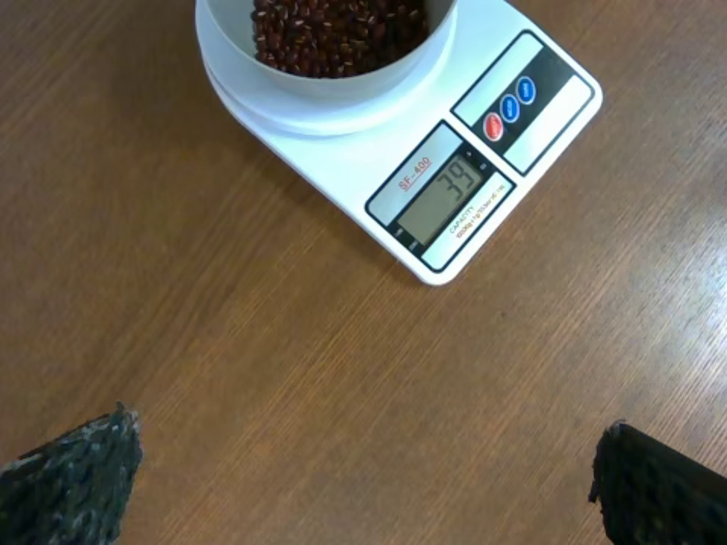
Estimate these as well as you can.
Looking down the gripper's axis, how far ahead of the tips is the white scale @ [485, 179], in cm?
~19.9 centimetres.
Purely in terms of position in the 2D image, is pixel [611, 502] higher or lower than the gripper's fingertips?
Lower.
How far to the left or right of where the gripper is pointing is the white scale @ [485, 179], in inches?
2.4 inches right.
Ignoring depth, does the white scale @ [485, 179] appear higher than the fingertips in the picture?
Yes.
